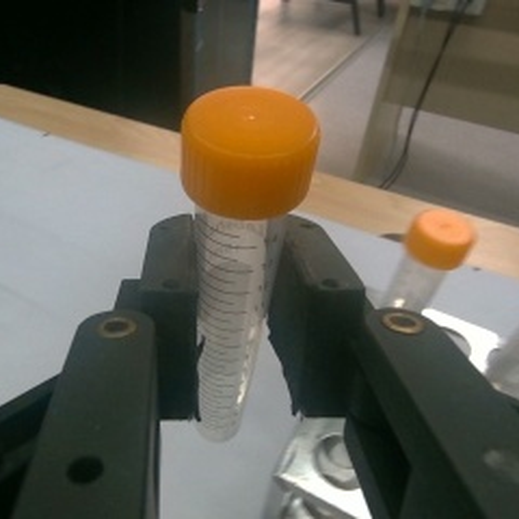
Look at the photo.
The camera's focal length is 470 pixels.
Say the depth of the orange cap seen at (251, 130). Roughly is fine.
0.06 m
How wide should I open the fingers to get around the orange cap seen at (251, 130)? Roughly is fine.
0.02 m
